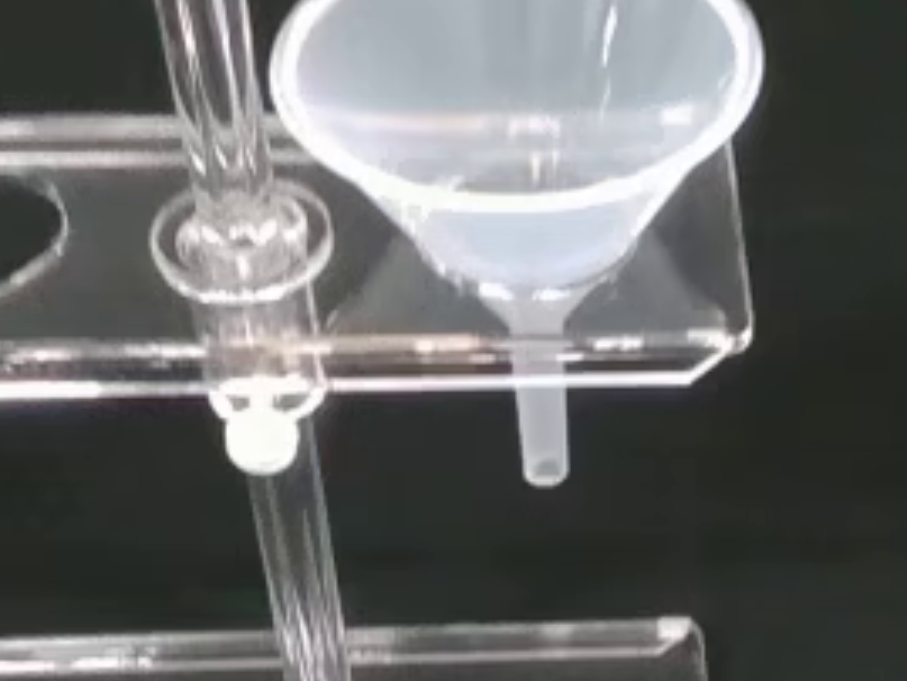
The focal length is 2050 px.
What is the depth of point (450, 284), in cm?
39.8
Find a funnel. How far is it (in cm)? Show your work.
Pixel: (520, 82)
Edge pixels: (273, 48), (640, 233)
Apparent span = sqrt((640 - 273)^2 + (233 - 48)^2) = 411 px
Real span: about 7.8 cm
Depth = focal length * real span / apparent span = 2050 * 7.8 / 411 = 38.9 cm
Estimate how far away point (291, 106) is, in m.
0.372
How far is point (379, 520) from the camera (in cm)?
60.6
